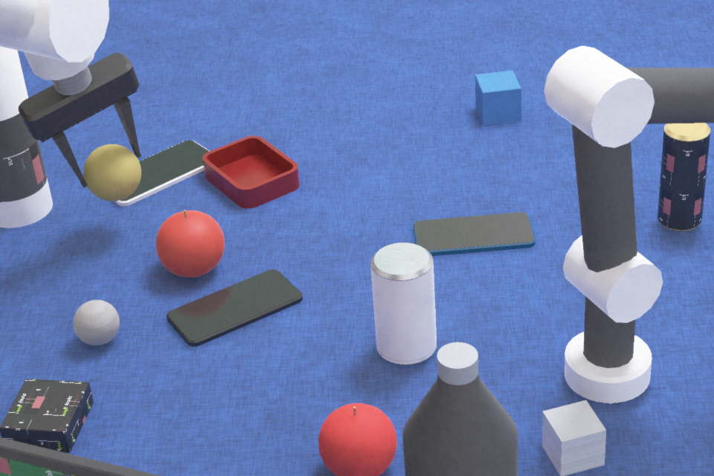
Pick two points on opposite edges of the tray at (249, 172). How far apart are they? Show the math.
Physical size ≈ 10.5 cm
Endpoints: (214, 186), (288, 157)
Size in pixels = √((288 − 214)² + (186 − 157)²) = 79 px
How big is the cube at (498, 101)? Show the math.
Physical size ≈ 7.3 cm
Endpoints: (495, 72), (501, 124)
Size in pixels = √((501 − 495)² + (124 − 72)²) = 52 px
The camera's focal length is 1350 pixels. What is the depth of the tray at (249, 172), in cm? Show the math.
Distance = focal length × physical size / size in pixels = 1350 × 10.5 / 79 = 179.4 cm
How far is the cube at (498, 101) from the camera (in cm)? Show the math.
Distance = focal length × physical size / size in pixels = 1350 × 7.3 / 52 = 189.5 cm
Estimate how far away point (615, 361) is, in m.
1.379
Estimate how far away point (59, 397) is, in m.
1.411
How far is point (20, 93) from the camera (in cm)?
166.1
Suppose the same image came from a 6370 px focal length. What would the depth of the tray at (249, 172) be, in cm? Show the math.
Distance = focal length × physical size / size in pixels = 6370 × 10.5 / 79 = 846.6 cm
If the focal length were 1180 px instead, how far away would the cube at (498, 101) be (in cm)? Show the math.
Distance = focal length × physical size / size in pixels = 1180 × 7.3 / 52 = 165.7 cm
